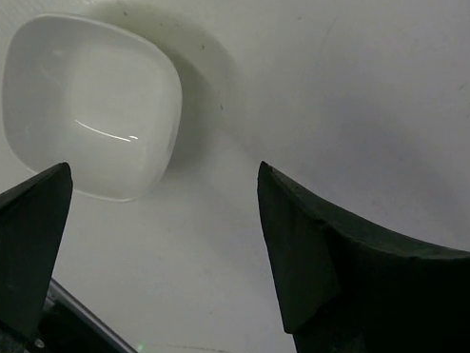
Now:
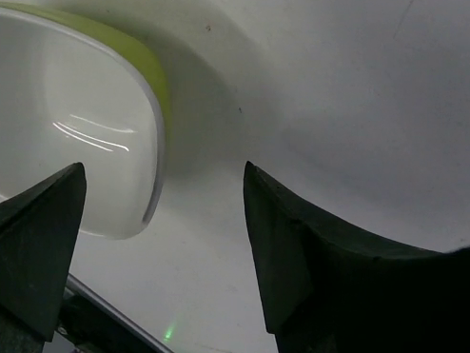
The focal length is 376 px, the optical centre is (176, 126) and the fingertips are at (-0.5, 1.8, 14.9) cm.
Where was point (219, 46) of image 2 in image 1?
[208, 60]
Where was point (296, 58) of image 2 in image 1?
[260, 70]
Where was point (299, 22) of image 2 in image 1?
[262, 45]
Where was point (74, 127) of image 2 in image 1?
[89, 123]
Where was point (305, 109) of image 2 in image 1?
[265, 108]
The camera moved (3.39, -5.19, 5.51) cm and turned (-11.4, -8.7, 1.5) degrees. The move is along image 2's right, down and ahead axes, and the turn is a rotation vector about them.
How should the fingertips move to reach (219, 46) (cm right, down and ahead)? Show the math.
In image 1: (208, 60)
Lens distortion: small
Corrected for the turn = (208, 60) rotated by (11.4, 8.7, -1.5) degrees = (268, -26)
Disparity in y = -26 − 46 = -72 px
Pixels from centre = -26 − 126 = -152 px
Depth = (focal length × move down − pixels from centre × move ahead) / disparity = (376 × (-5.19) − (-152) × 5.51) / (-72) = (-1951.44 − (-837.52)) / (-72) = -1113.92 / (-72) = 15.5 cm
Right of the camera = (x − centre x) × depth / focal length = (219 − 176) × 15.5 / 376 = 1.8 cm
Down from the camera = (y − centre y) × depth / focal length = (46 − 126) × 15.5 / 376 = -3.3 cm
Offset = (right, down, depth) − fingertips = (1.8, -3.3, 15.5) − (-0.5, 1.8, 14.9) = (2.3, -5.1, 0.6) cm
Would closing now pinch that exact spot? no
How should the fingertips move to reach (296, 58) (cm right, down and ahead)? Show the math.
In image 1: (260, 70)
Lens distortion: small
Corrected for the turn = (260, 70) rotated by (11.4, 8.7, -1.5) degrees = (326, -18)
Disparity in y = -18 − 58 = -76 px
Pixels from centre = -18 − 126 = -144 px
Depth = (focal length × move down − pixels from centre × move ahead) / disparity = (376 × (-5.19) − (-144) × 5.51) / (-76) = (-1951.44 − (-793.44)) / (-76) = -1158 / (-76) = 15.2 cm
Right of the camera = (x − centre x) × depth / focal length = (296 − 176) × 15.2 / 376 = 4.9 cm
Down from the camera = (y − centre y) × depth / focal length = (58 − 126) × 15.2 / 376 = -2.7 cm
Offset = (right, down, depth) − fingertips = (4.9, -2.7, 15.2) − (-0.5, 1.8, 14.9) = (5.4, -4.5, 0.3) cm
Would closing now pinch that exact spot? no
